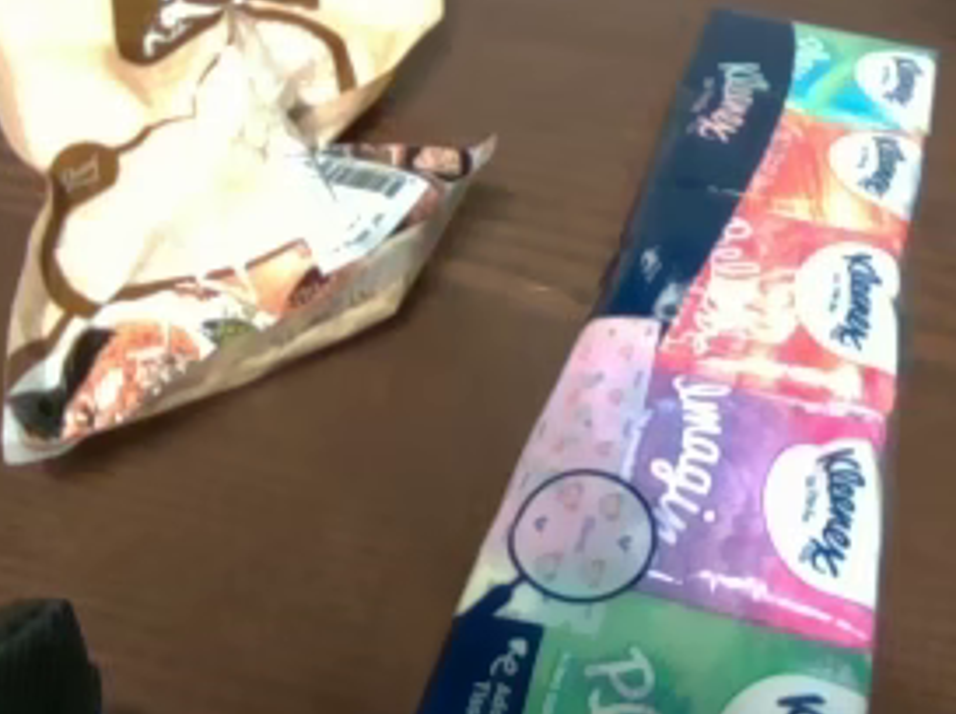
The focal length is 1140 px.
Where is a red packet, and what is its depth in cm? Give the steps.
Position in the image: (786, 327)
Endpoints: (693, 283), (894, 331)
Size in pixels = √((894 - 693)² + (331 - 283)²) = 207 px
Real size ≈ 4.5 cm
Depth = focal length × real size / size in pixels = 1140 × 4.5 / 207 = 24.8 cm
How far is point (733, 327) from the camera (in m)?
0.248
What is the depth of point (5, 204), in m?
0.343
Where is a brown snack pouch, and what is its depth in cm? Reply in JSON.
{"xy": [194, 33], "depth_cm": 38.2}
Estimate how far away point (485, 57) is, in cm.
42.6
